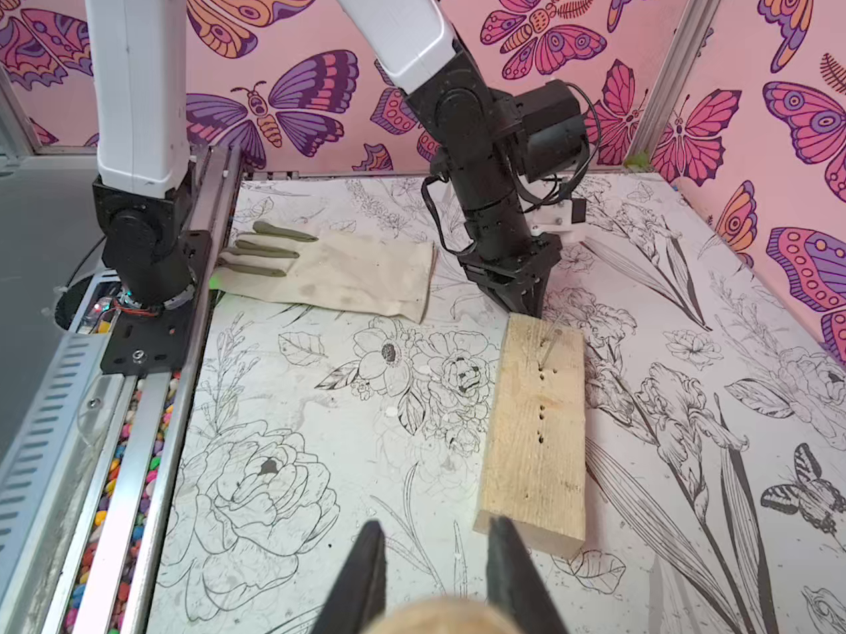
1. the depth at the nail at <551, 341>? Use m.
Looks like 0.460 m.
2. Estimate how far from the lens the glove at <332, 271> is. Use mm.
Looks like 545 mm.
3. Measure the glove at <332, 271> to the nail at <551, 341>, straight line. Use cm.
Straight line: 26.7 cm.
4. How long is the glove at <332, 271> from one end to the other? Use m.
My estimate is 0.257 m.
